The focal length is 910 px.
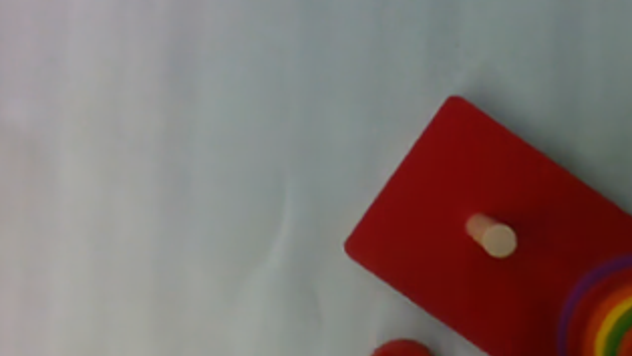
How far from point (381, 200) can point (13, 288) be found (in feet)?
0.376

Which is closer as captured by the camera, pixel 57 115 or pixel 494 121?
pixel 494 121

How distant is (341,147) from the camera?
281 mm

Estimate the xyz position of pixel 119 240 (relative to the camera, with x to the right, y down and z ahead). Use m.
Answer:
(-0.059, 0.019, 0.288)

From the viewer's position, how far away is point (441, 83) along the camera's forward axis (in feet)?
0.911

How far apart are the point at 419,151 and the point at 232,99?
0.198 ft

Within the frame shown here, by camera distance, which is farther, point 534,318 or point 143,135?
point 143,135

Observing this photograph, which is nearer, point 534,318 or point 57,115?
point 534,318

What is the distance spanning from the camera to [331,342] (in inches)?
11.11

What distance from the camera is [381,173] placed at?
28.0 cm

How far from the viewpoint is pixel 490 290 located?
0.879 feet

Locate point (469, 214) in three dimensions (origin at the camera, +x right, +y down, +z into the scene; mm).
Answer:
(46, 11, 268)

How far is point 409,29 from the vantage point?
0.278 metres

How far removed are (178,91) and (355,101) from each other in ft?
0.178

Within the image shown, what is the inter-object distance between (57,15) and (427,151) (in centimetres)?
12.1

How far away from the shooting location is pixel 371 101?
28.0cm

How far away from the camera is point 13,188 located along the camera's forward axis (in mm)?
291
